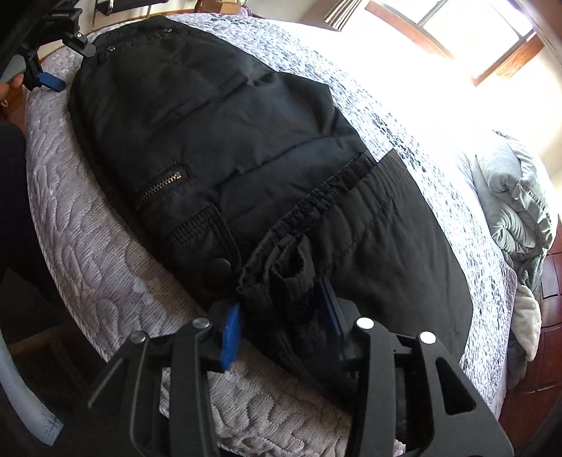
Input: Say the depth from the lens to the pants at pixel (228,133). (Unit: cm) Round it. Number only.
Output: 15
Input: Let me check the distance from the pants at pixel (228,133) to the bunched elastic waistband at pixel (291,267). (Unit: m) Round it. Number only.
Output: 0.11
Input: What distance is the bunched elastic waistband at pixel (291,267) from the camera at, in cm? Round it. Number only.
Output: 12
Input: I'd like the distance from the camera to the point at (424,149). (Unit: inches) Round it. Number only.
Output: 21
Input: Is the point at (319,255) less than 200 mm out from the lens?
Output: yes
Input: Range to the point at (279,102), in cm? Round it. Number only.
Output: 18
